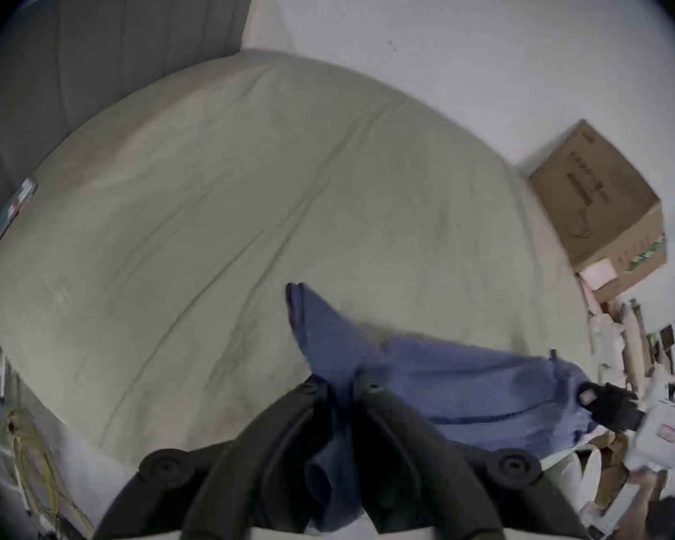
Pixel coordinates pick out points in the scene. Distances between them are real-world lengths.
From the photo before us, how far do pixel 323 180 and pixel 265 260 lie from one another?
142 mm

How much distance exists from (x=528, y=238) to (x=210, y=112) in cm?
75.0

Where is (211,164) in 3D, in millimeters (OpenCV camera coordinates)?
(-157, -133, 249)

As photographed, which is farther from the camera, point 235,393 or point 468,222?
point 468,222

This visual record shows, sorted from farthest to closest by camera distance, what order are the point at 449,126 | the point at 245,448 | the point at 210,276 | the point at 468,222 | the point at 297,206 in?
the point at 449,126, the point at 468,222, the point at 297,206, the point at 210,276, the point at 245,448

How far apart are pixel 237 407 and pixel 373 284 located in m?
0.170

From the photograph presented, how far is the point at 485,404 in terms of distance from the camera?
20.3 centimetres

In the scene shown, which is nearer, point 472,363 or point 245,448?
point 245,448

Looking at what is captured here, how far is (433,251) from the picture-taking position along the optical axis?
11.62 inches

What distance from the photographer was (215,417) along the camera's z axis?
0.444ft

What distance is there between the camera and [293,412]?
7.2 centimetres

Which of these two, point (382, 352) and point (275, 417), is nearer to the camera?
point (275, 417)

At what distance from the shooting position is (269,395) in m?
0.158

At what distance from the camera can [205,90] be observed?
1.137ft

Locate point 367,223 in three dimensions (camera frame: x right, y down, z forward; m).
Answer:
(0.036, -0.056, 0.278)

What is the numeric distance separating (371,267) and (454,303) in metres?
0.116

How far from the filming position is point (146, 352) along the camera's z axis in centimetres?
13.8

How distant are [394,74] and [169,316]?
107.0 cm

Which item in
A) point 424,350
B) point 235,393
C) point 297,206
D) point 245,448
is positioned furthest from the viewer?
point 297,206

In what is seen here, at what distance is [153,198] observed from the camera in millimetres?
201

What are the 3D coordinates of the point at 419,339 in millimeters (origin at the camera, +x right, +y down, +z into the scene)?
(83, 70, 221)

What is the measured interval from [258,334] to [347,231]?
0.148 metres

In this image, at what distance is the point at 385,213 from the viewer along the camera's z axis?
11.75 inches
